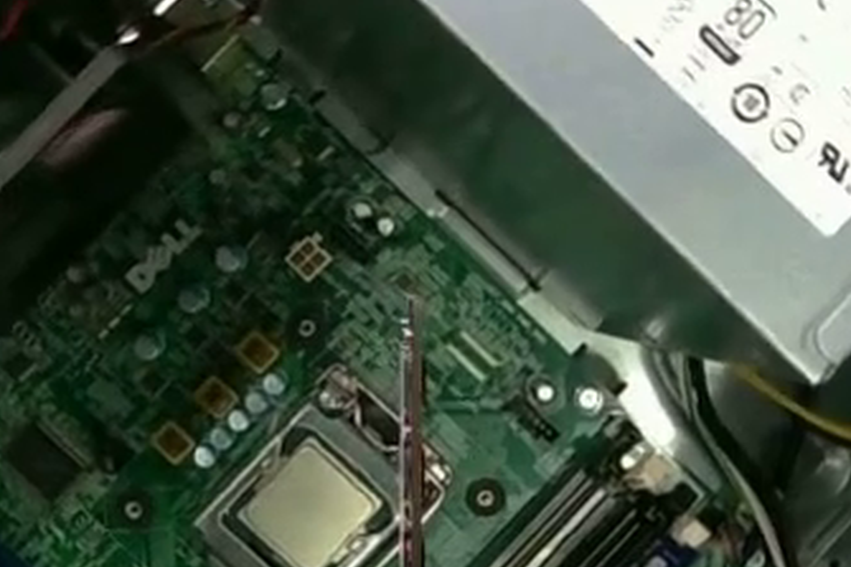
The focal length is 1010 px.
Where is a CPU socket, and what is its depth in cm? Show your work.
Location: (303, 522)
Edge pixels: (267, 448), (380, 561)
Span in the image = √((380 − 267)² + (561 − 448)²) = 160 px
Actual span ≈ 4.8 cm
Depth = focal length × actual span / span in the image = 1010 × 4.8 / 160 = 30.3 cm
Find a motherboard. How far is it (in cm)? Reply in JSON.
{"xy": [130, 540], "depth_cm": 30.2}
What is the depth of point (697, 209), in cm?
16.5
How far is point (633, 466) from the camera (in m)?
0.298
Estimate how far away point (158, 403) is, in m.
0.302
